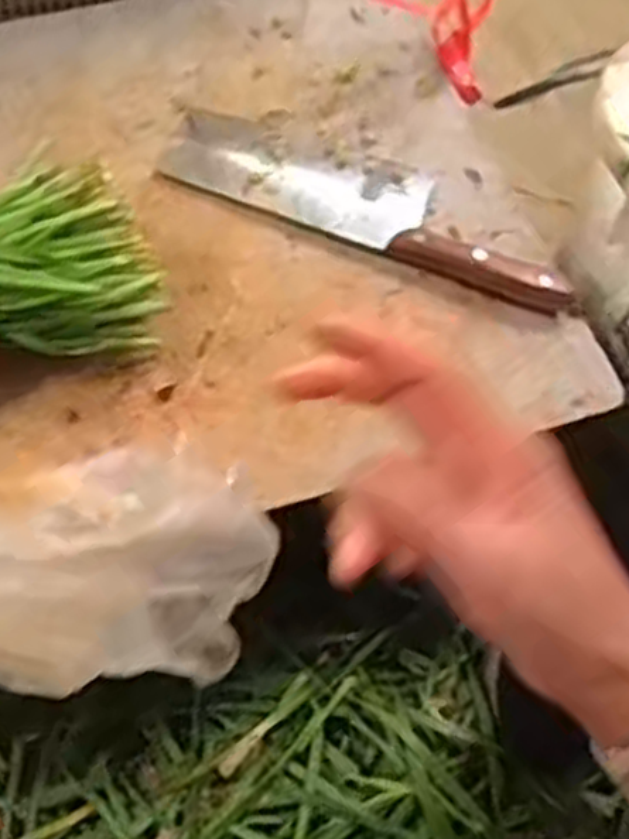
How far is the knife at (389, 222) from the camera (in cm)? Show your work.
Edges: (172, 145), (572, 291)
Physical size across the view ≈ 28.7 cm
Size in the image = √((572 - 172)² + (291 - 145)²) = 426 px
Focal length ≈ 1040 px
Distance = focal length · physical size / size in the image = 1040 · 28.7 / 426 = 70.1 cm
